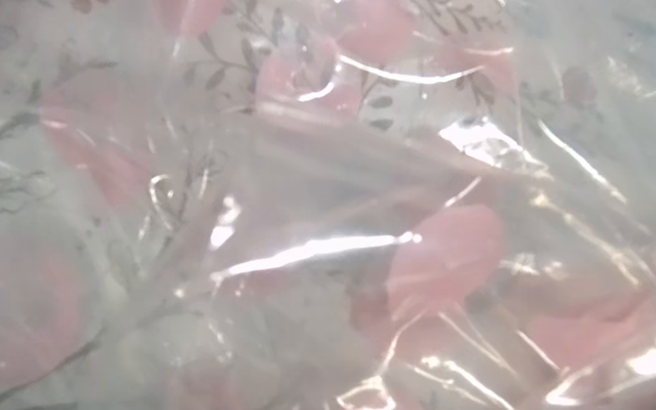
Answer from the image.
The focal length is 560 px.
Judging by eye, pixel (436, 244) is 13 cm from the camera.
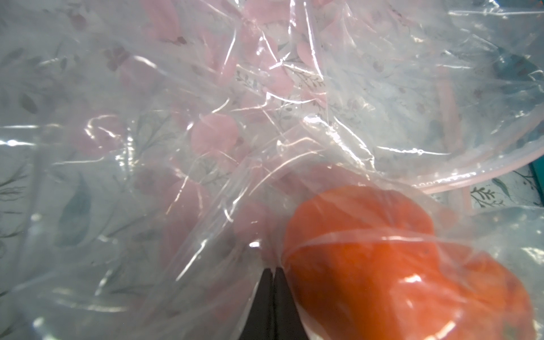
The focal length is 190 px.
Judging by eye, pixel (329, 122) is 15 cm from the camera.
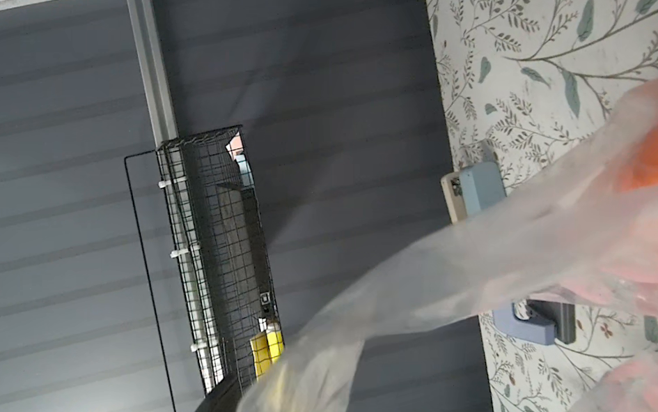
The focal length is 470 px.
Judging by eye, pixel (292, 66) is 64 cm from the camera.
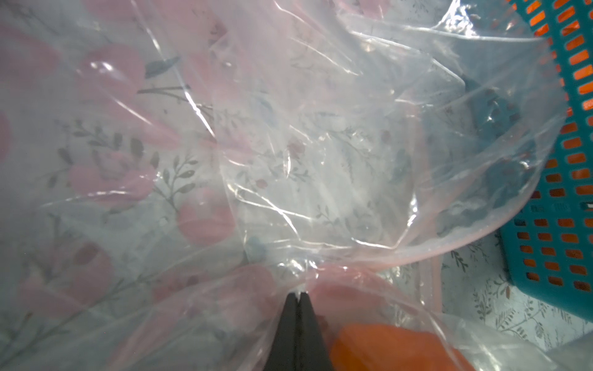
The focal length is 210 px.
Judging by eye, pixel (89, 115) is 9 cm from the camera.
